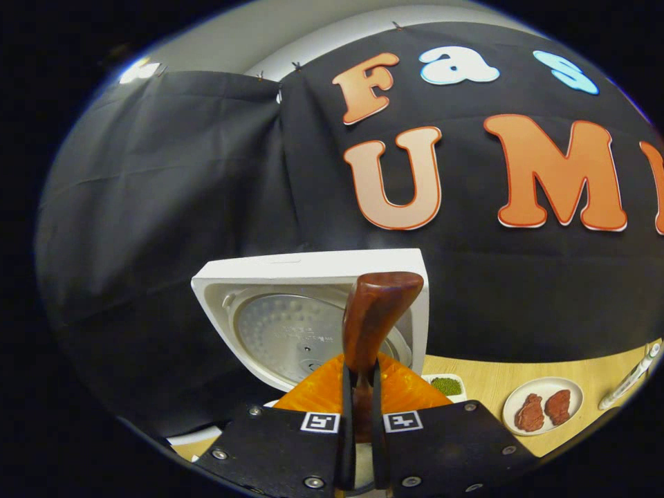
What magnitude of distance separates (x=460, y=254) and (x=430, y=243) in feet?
0.299

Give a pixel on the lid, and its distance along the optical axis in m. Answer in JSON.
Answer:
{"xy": [290, 326], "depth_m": 0.181}

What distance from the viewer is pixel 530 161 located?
312 millimetres

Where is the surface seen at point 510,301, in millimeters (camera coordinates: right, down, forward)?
(458, 156, 420)

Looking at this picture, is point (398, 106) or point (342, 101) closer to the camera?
point (398, 106)

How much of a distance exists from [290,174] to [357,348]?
2.955 feet

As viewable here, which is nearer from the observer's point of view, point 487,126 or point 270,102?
point 487,126

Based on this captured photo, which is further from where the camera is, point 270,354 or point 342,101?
point 342,101

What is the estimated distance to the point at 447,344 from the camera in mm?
575

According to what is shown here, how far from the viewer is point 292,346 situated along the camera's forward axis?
20.0 centimetres

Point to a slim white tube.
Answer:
(629, 377)

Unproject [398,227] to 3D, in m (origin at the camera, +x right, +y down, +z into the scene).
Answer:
(0.193, -0.073, 0.621)

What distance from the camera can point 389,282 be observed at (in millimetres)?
82

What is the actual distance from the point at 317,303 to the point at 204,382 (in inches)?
28.41

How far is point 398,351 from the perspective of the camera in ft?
0.503

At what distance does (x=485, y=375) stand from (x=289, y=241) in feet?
2.732

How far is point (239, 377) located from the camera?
62.0cm

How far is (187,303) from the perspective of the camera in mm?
535

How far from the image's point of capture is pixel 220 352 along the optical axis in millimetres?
592
